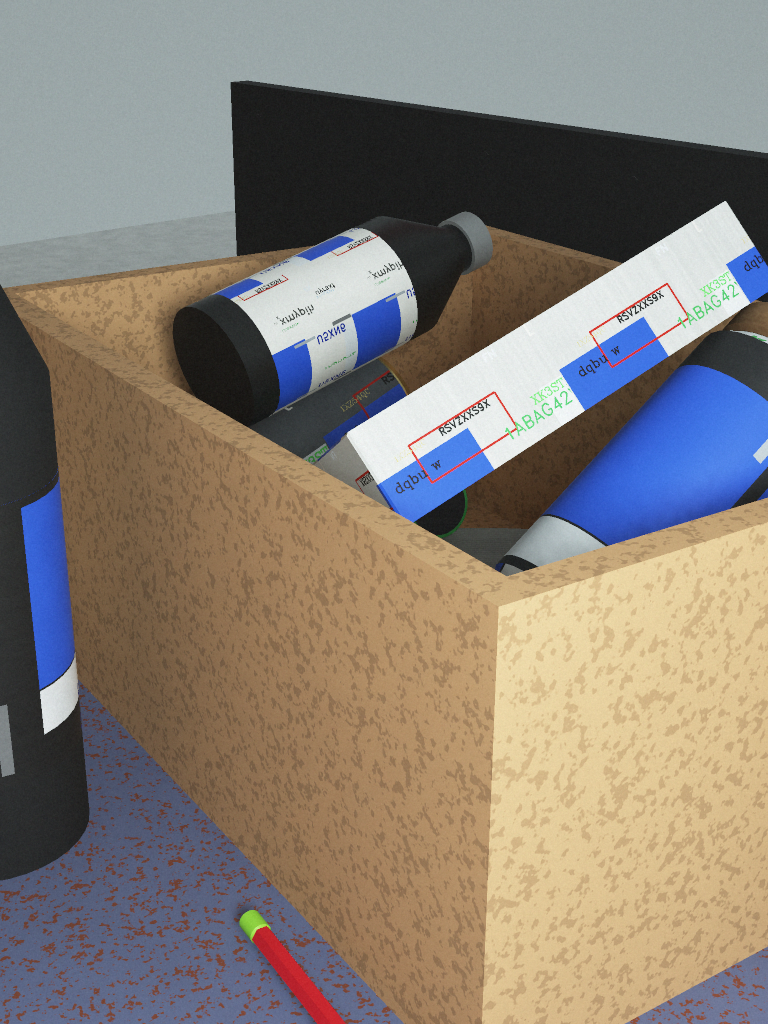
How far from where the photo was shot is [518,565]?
48.6 cm

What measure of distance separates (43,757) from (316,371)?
0.229 m

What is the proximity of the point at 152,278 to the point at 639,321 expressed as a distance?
296mm

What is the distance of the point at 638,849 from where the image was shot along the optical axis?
43.7cm

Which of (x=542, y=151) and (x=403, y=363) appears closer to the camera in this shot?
(x=403, y=363)

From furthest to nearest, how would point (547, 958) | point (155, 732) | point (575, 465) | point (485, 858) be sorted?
point (575, 465) → point (155, 732) → point (547, 958) → point (485, 858)

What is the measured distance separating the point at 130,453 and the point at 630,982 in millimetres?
270

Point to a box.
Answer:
(551, 368)

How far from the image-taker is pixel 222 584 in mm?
510

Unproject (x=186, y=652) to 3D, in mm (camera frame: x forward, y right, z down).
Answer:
(552, -77, 55)

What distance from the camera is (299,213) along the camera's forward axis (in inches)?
51.13

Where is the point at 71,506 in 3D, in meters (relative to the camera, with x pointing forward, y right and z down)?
(0.628, -0.139, -0.002)

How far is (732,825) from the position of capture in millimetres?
462

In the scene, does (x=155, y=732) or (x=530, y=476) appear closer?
(x=155, y=732)

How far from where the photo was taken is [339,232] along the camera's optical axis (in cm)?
126.3

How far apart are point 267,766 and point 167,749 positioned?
0.095 metres

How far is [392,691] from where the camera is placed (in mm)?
424

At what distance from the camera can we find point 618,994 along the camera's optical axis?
45.7cm
